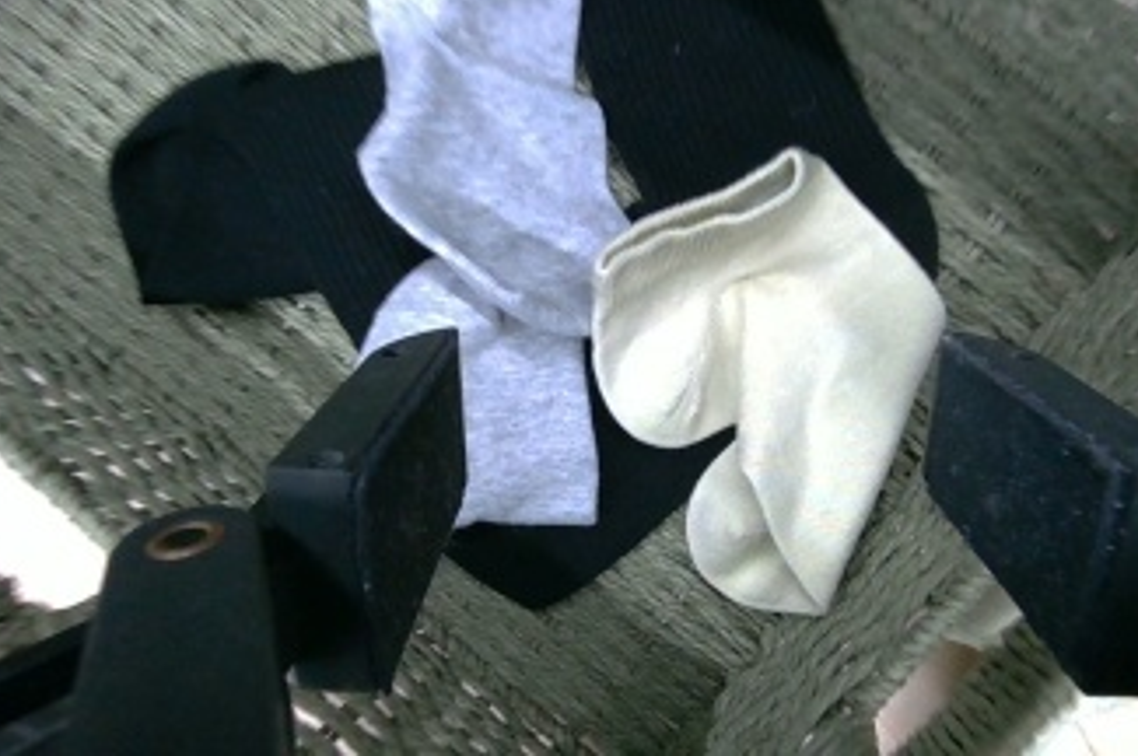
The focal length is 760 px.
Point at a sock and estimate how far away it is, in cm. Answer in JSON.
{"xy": [768, 306], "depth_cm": 21.8}
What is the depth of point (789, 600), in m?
0.217
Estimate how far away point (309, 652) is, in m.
0.072
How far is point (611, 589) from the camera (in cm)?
24.4
